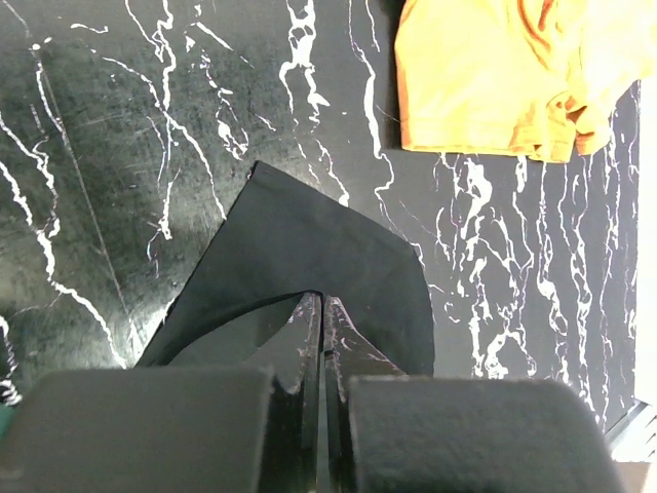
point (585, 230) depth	390mm
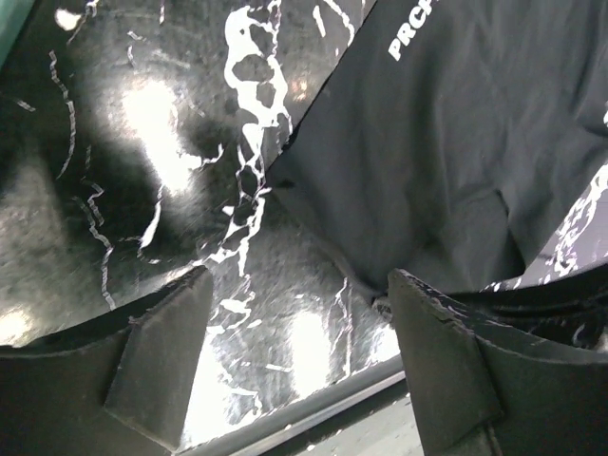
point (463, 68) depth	199mm
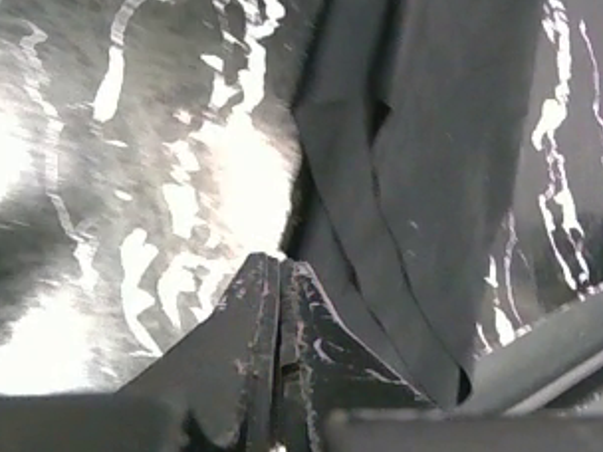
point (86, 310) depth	205mm
